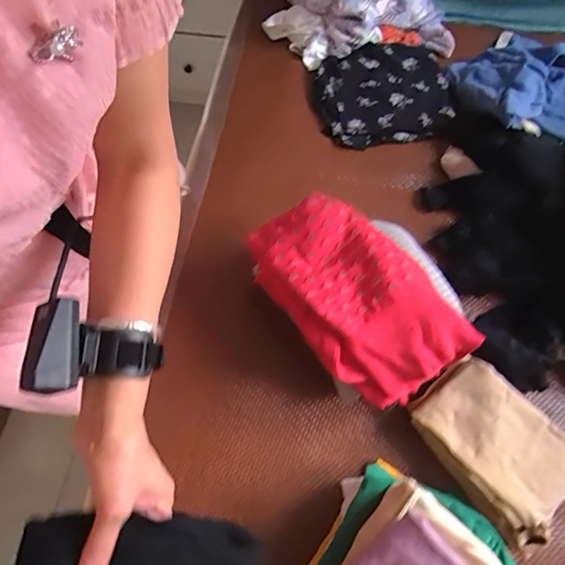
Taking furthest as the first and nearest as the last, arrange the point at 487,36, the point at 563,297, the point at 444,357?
the point at 487,36 > the point at 563,297 > the point at 444,357

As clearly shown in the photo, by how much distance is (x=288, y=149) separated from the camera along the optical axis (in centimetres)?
84.6

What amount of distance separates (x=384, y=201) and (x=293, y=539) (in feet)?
1.78

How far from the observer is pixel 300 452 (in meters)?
0.60

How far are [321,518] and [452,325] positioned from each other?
11.85 inches

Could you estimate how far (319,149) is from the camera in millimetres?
816

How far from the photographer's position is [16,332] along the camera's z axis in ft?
1.54

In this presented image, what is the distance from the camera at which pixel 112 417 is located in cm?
32.3

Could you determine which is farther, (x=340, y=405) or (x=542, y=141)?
(x=542, y=141)

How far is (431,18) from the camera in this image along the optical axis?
0.88m

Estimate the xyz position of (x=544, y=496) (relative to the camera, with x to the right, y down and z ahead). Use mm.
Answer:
(322, 263, 532)

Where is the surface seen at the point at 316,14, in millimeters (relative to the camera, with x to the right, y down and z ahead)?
(67, -530, 856)

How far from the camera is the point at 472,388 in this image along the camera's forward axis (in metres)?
0.59

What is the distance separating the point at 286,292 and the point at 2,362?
34.4 centimetres

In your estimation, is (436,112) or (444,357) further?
(436,112)

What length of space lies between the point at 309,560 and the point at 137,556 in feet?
0.97

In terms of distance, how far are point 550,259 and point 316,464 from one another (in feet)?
1.60

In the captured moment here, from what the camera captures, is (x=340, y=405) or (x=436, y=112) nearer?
(x=340, y=405)

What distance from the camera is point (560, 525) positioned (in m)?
0.57

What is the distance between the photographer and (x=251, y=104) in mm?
930

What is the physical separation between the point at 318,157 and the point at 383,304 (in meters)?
0.37

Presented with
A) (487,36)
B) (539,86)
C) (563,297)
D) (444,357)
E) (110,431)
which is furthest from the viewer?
(487,36)

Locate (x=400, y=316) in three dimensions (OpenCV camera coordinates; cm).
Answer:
(15.0, 4.3, 55.0)
